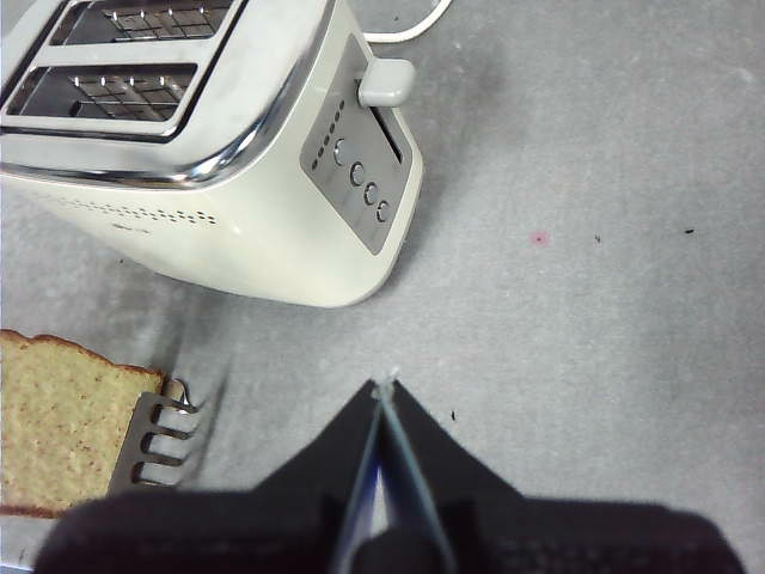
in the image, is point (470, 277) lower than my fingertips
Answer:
No
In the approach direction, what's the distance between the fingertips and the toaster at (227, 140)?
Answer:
Approximately 13.4 centimetres
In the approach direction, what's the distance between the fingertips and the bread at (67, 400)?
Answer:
Approximately 20.3 centimetres
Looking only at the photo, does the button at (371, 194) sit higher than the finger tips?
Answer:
Yes
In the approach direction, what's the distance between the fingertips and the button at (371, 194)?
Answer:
Approximately 20.9 centimetres
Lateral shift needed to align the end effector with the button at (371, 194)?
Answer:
Left 1.2 centimetres
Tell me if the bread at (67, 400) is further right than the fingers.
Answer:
No
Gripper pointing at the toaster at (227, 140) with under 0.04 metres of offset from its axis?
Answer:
No
